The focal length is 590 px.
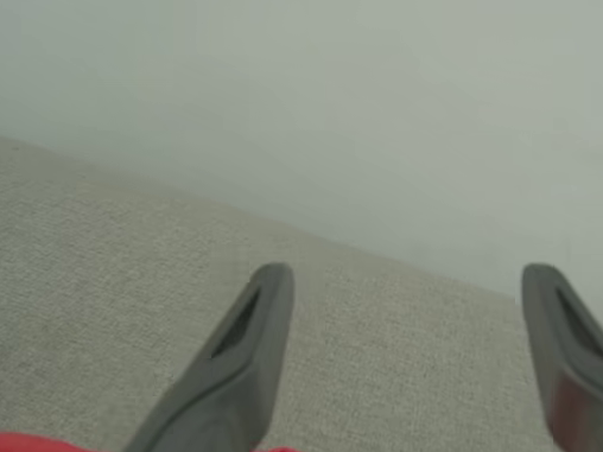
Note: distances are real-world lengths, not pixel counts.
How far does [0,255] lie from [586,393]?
1.140ft

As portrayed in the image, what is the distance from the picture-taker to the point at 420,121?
0.57 metres

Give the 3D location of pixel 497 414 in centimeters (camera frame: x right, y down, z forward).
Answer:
(10.5, 10.2, 29.9)

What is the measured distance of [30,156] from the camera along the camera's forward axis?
1.623 ft

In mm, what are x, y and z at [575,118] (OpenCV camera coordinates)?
(255, -103, 517)

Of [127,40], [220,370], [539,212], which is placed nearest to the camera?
[220,370]

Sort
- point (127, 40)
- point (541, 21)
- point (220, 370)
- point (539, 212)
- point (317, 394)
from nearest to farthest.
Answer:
point (220, 370) → point (317, 394) → point (541, 21) → point (539, 212) → point (127, 40)

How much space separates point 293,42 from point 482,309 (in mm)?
327

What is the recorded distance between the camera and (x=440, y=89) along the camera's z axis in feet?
1.80

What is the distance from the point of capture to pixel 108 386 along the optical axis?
0.28m

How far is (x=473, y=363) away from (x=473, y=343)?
0.067ft

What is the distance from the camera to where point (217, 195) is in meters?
0.68

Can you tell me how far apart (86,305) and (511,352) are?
24.7 cm

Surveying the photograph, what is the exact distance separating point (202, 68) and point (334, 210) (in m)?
0.20

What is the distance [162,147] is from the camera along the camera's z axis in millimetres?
681

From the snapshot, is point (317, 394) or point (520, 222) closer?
point (317, 394)

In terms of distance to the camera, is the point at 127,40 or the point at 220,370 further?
the point at 127,40

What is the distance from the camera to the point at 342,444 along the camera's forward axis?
26.8 centimetres

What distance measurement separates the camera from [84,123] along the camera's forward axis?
27.65 inches

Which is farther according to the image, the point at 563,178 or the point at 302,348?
the point at 563,178

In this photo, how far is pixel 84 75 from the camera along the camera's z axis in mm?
675

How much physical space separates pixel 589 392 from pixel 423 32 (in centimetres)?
50.8

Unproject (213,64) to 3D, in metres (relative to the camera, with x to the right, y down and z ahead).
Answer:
(-0.087, -0.163, 0.618)
